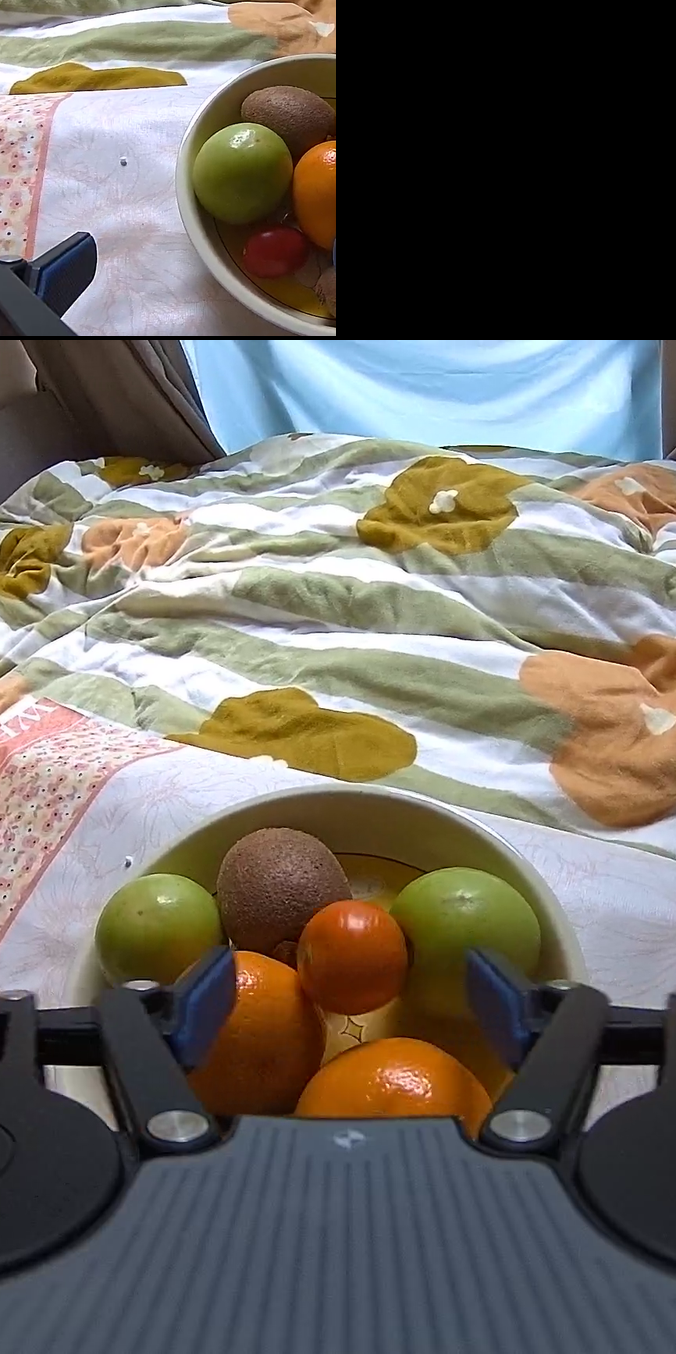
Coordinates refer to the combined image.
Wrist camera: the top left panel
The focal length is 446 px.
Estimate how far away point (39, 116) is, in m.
0.32
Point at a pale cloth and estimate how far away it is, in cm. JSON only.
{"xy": [126, 201], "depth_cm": 27.7}
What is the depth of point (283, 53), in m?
0.63
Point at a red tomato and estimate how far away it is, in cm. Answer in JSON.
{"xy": [275, 250], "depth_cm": 22.4}
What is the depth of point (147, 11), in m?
0.68
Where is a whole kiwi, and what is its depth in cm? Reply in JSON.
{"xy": [289, 111], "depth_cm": 25.9}
